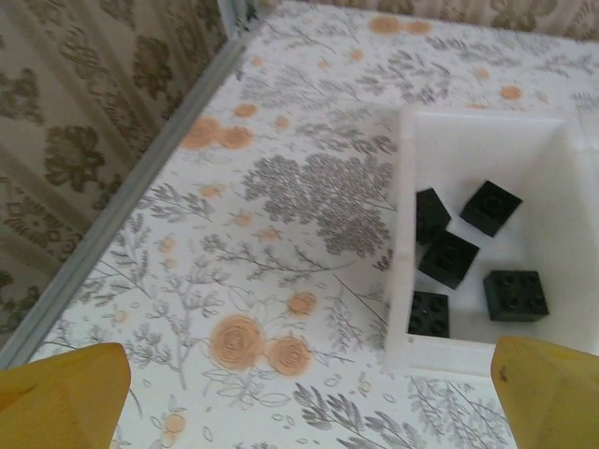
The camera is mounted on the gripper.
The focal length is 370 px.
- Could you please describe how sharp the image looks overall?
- Slightly soft and grainy
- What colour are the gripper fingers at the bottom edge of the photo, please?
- Yellow
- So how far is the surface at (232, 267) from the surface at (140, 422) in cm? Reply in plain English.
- Measured in 3D, the distance from the surface at (232, 267) to the surface at (140, 422) is 12.6cm.
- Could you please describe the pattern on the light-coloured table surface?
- It has a botanical print of grey leafy sprigs and orange round flowers.
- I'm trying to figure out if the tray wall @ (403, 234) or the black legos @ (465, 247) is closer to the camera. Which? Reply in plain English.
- In this photo, of the tray wall @ (403, 234) and the black legos @ (465, 247), the one closer to the camera is the tray wall.
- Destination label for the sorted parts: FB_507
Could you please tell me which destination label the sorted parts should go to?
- The sorted parts should go to FB_507.
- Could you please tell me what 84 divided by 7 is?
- 12
